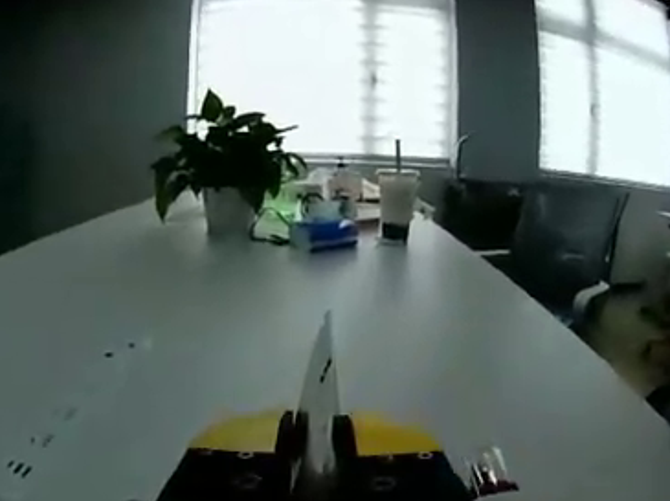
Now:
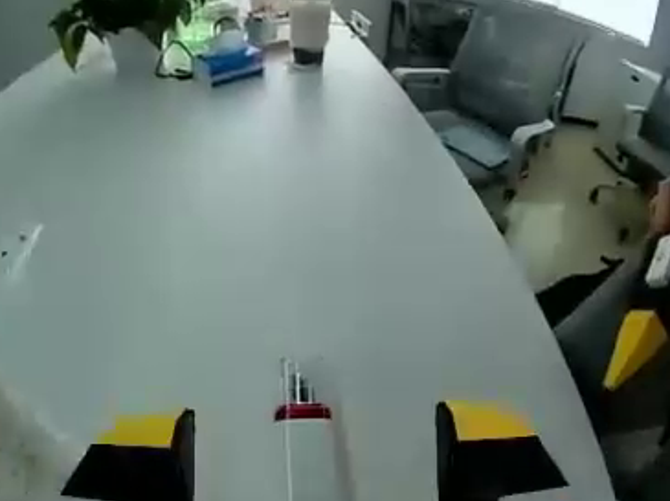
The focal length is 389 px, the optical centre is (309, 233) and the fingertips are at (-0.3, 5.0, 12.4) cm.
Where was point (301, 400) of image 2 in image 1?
[486, 481]
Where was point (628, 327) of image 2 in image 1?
out of view
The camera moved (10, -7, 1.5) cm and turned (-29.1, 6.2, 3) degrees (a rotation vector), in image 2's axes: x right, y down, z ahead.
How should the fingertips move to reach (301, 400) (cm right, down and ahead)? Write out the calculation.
Match in image 1: (486, 481)
Lens distortion: too large to triangulate
Depth ≈ 23.6 cm
Right of the camera ≈ -0.5 cm
Down from the camera ≈ 10.9 cm
From the fingertips = (right, down, depth) - fingertips = (-0.5, 10.9, 23.6) - (-0.3, 5.0, 12.4) = (-0.2, 5.9, 11.2) cm
Would the fingertips close on that exact spot? no
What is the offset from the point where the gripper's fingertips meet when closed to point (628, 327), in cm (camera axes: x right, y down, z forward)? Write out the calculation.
Match in image 1: out of view, so can't triangulate
Depth ≈ 16.3 cm
Right of the camera ≈ 18.4 cm
Down from the camera ≈ 5.5 cm
From the fingertips = (right, down, depth) - fingertips = (18.4, 5.5, 16.3) - (-0.3, 5.0, 12.4) = (18.7, 0.5, 3.9) cm
Would the fingertips close on that exact spot? no
